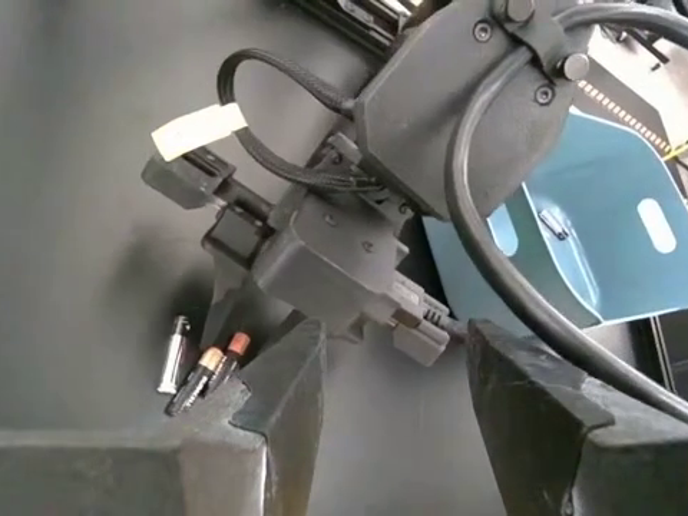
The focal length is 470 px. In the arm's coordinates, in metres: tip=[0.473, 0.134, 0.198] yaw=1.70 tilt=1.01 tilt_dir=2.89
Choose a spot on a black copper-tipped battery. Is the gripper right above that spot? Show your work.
Black copper-tipped battery: at (238, 338)
Spot straight below the gripper: (189, 452)
Gap right in the picture ≈ 0.009 m
Gap up in the picture ≈ 0.057 m
Picture right, in the arm's axes = (cos(yaw), sin(yaw)) = (cos(1.70), sin(1.70)) = (-0.129, 0.992)
Picture up, in the arm's axes = (-sin(yaw), cos(yaw)) = (-0.992, -0.129)
Move = gap right · picture right + gap up · picture up = 0.009 · (-0.129, 0.992) + 0.057 · (-0.992, -0.129) = (-0.058, 0.002) m
Target = tip + move = (0.473, 0.134) + (-0.058, 0.002) = (0.415, 0.136) m
Length of the move = √((-0.058)² + 0.002²) = 0.058 m
Lined up (within 0.02 m)? 0.058 ≥ 0.02, so no
